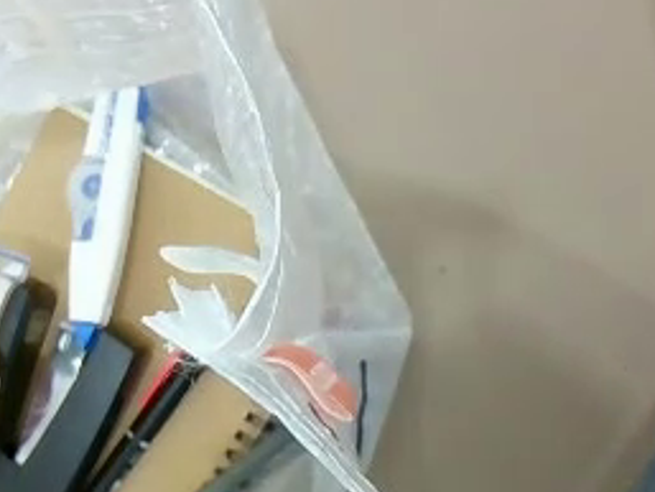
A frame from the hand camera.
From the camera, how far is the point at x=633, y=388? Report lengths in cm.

about 37.0 cm

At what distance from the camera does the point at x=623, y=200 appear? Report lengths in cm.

about 37.8 cm

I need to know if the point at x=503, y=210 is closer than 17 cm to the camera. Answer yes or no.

no

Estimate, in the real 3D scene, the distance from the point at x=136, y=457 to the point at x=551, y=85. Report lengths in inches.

about 9.2 in

